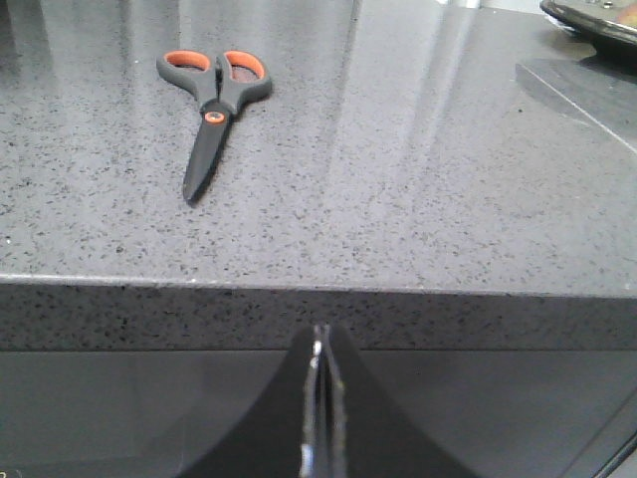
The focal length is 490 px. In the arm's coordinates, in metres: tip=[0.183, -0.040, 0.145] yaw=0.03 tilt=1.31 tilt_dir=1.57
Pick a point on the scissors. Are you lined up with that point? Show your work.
Scissors: pixel (214, 94)
Where the gripper would land if lowered straight down: (307, 456)
Gap right in the image ~ -0.063 m
Gap up in the image ~ 0.226 m
Image right, in the arm's axes = (cos(yaw), sin(yaw)) = (cos(0.03), sin(0.03)) = (1.000, 0.030)
Image up, in the arm's axes = (-sin(yaw), cos(yaw)) = (-0.030, 1.000)
Move = gap right * image right + gap up * image up = -0.063 * (1.000, 0.030) + 0.226 * (-0.030, 1.000) = (-0.070, 0.224) m
Target = tip + move = (0.183, -0.040) + (-0.070, 0.224) = (0.113, 0.184) m
Distance to move = sqrt((-0.070)**2 + 0.224**2) = 0.235 m
Lined up (within 0.02 m)? 0.235 >= 0.02, so no
